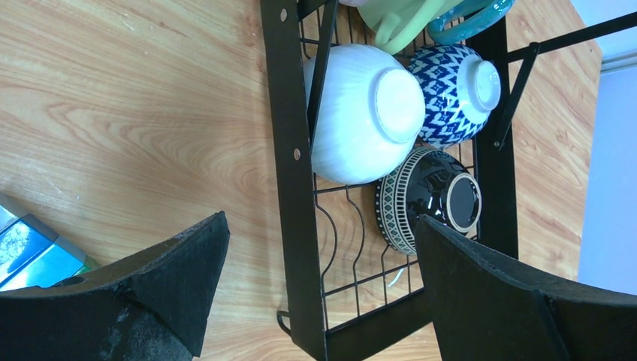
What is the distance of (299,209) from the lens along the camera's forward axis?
22.8cm

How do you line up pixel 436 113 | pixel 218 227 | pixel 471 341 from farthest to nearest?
pixel 436 113 > pixel 218 227 > pixel 471 341

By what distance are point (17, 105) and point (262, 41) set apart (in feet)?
0.557

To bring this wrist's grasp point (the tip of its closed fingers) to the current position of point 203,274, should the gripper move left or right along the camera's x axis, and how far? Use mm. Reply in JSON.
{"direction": "left", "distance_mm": 43}

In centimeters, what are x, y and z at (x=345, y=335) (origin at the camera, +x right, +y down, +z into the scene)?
(1.8, 13.0, 27.6)

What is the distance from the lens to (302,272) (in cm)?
23.5

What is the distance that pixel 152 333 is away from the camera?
0.083 m

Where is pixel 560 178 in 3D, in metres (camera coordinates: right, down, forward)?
(0.456, -0.009, 0.621)

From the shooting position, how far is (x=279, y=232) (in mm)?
282

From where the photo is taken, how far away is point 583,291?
0.226ft

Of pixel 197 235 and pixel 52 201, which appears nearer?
pixel 197 235

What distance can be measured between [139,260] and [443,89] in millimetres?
298

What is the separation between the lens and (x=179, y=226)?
0.236 metres

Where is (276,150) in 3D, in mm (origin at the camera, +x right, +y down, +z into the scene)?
(-37, -25, 248)

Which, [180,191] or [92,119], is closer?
[92,119]

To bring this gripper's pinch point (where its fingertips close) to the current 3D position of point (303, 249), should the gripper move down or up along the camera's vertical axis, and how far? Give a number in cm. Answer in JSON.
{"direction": "down", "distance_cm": 2.9}

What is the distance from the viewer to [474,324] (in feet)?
0.302

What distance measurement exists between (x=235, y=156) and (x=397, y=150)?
12.8 cm

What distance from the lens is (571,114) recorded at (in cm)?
65.2

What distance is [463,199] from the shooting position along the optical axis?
289 mm

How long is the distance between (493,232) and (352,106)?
0.282 meters

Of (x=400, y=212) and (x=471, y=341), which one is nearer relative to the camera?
(x=471, y=341)

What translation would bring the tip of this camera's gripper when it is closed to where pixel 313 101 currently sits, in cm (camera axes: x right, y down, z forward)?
(-0.6, -7.1, 6.3)

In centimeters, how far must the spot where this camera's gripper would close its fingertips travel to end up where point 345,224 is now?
17.6

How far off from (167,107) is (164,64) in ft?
0.102

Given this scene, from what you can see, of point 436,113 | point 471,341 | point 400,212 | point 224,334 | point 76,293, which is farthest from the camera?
point 436,113

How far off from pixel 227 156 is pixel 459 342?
0.683 ft
